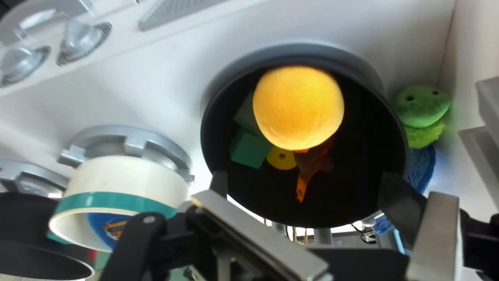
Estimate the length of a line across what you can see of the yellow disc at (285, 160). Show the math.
Physical size: about 3.0 cm
Edge pixels: (267, 155), (296, 163)
Apparent size = sqrt((296 - 267)^2 + (163 - 155)^2) = 30 px
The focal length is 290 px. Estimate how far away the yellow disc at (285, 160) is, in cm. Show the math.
Distance from the camera = focal length * physical size / apparent size = 290 * 3.0 / 30 = 29.0 cm
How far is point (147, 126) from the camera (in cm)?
27.5
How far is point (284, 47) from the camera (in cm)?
20.0
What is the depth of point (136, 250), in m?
0.085
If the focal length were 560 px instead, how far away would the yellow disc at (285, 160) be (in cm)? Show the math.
Distance from the camera = focal length * physical size / apparent size = 560 * 3.0 / 30 = 56.0 cm
